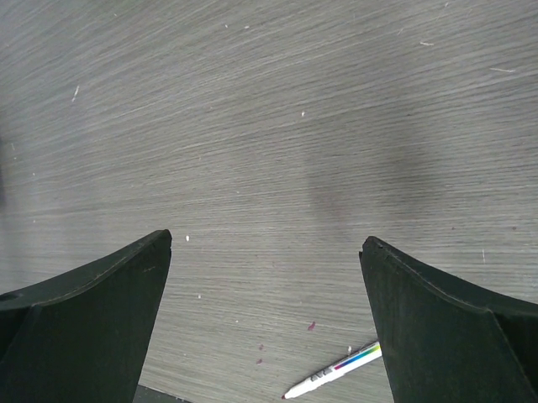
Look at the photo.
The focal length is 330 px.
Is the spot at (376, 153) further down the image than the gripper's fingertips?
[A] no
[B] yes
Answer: A
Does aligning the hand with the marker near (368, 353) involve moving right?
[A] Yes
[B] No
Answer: A
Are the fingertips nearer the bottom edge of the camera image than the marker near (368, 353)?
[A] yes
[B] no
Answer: B
